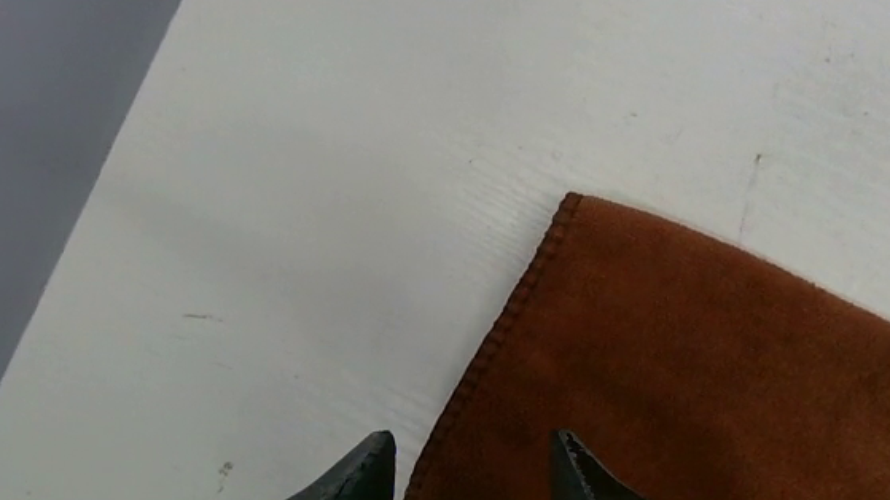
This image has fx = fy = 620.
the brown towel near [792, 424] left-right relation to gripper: Right
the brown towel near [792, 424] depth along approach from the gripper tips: 1.3 cm
